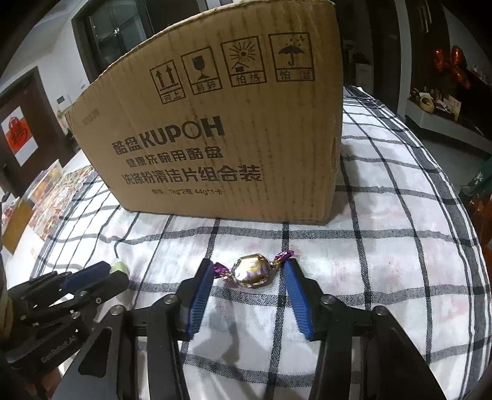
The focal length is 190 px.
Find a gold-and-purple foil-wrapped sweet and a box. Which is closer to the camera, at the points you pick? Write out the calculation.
Gold-and-purple foil-wrapped sweet: pixel (251, 271), depth ≈ 11.9 cm
Box: pixel (219, 117), depth ≈ 9.0 cm
Compare the depths: 9.0 < 11.9
Closer to the camera: box
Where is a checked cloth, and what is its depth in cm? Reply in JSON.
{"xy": [398, 243], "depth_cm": 11.7}
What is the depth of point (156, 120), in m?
0.097
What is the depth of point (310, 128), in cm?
8.5
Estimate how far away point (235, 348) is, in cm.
9.9
